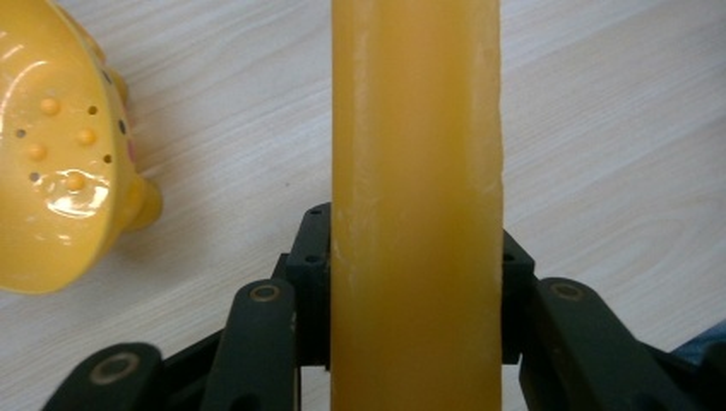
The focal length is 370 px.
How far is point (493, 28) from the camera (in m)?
0.067
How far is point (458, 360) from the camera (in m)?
0.067
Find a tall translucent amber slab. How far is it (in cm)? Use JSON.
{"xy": [416, 134], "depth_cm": 6.4}
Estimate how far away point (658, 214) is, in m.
0.229
